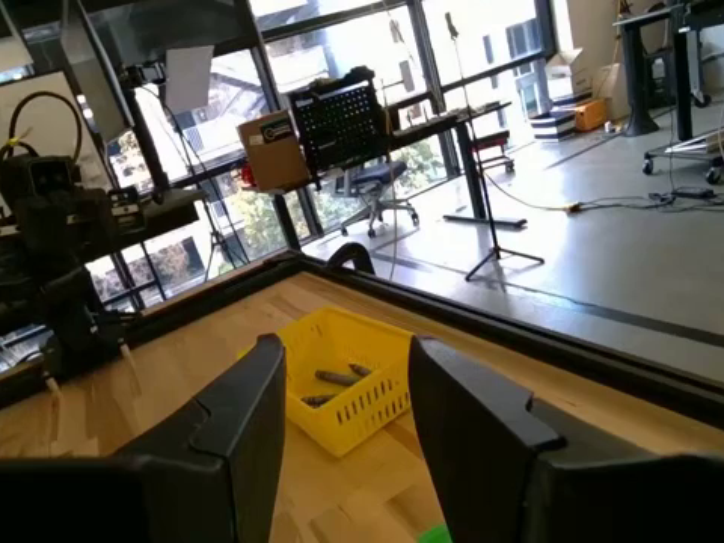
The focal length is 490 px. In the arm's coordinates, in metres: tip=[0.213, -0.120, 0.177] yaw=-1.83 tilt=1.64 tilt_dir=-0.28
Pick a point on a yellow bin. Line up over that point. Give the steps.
Yellow bin: at (334, 338)
Spot straight below the gripper: below the picture
Offset right in the picture ≈ -0.032 m
Offset up in the picture ≈ 0.366 m
Picture right, in the arm's axes = (cos(yaw), sin(yaw)) = (cos(-1.83), sin(-1.83)) = (-0.256, -0.967)
Picture up, in the arm's axes = (-sin(yaw), cos(yaw)) = (0.967, -0.256)
Move = offset right * picture right + offset up * picture up = -0.032 * (-0.256, -0.967) + 0.366 * (0.967, -0.256) = (0.362, -0.063) m
Goal = tip + move = (0.213, -0.120) + (0.362, -0.063) = (0.575, -0.183) m
Length of the move = sqrt(0.362^2 + (-0.063)^2) = 0.367 m
Lined up before moving (within 0.02 m)? 0.367 >= 0.02, so no
